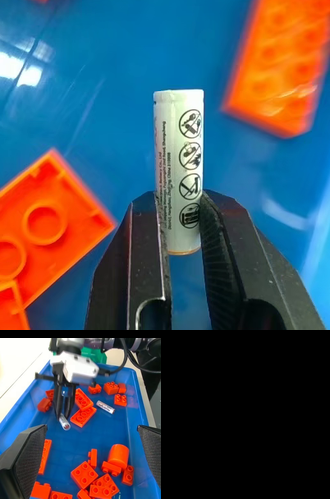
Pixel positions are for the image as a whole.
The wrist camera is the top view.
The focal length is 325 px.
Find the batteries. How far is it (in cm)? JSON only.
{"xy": [178, 174], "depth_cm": 9.2}
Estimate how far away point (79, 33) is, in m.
0.130
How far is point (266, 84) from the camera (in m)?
0.134
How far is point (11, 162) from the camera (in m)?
0.119
